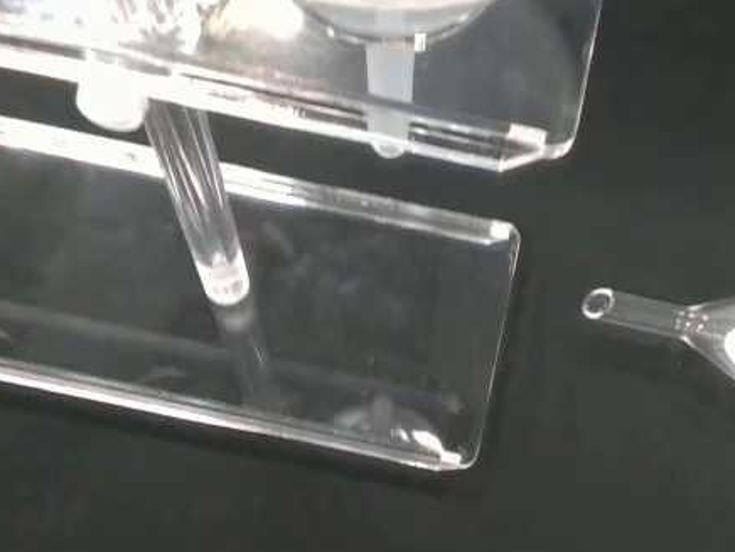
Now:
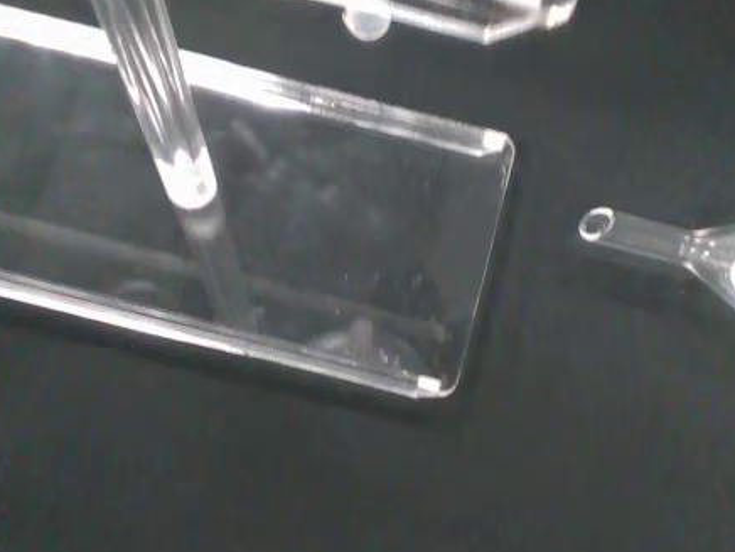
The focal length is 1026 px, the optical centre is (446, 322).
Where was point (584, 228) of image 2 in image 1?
[586, 308]
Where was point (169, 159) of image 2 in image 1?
[208, 262]
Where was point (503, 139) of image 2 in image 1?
[509, 228]
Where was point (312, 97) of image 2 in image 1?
[332, 197]
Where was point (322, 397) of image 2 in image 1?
[352, 473]
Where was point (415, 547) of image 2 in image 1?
out of view
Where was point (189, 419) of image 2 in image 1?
[230, 498]
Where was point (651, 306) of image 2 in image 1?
[652, 376]
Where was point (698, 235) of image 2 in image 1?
[692, 310]
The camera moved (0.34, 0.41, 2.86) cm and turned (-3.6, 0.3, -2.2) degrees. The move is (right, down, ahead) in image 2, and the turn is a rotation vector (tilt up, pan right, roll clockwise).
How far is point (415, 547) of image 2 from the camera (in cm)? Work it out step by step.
Same point in image 1: out of view, so can't triangulate
Depth by eye ≈ 30.8 cm
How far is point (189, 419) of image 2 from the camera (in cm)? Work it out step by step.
Same point in image 1: (230, 498)
Lens distortion: small
With the camera's turn undone = (230, 498) rotated by (3.6, -0.3, 2.2) degrees = (221, 424)
Shift in x = 221 − 189 = 32 px
Pixels from centre = 221 − 446 = -225 px
Depth = (focal length × move right − pixels from centre × move ahead) / shift = (1026 × 0.34 − (-225) × 2.86) / 32 = (348.84 − (-643.5)) / 32 = 992.34 / 32 = 31.0 cm
